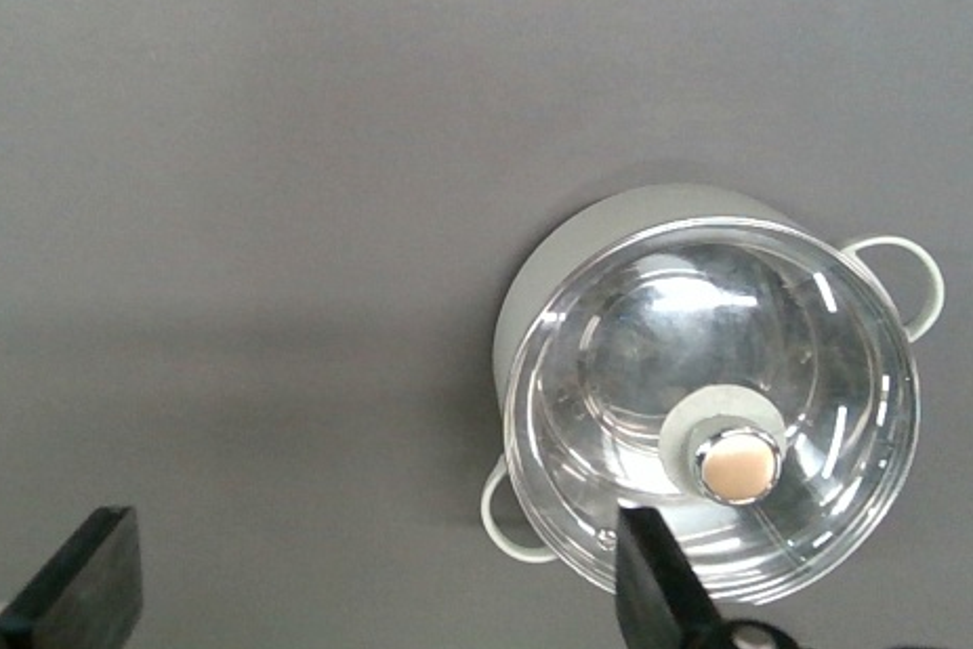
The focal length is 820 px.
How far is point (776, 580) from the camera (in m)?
0.488
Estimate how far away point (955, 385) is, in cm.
59.8
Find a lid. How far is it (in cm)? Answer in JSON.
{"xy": [768, 419], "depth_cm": 43.5}
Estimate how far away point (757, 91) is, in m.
0.564
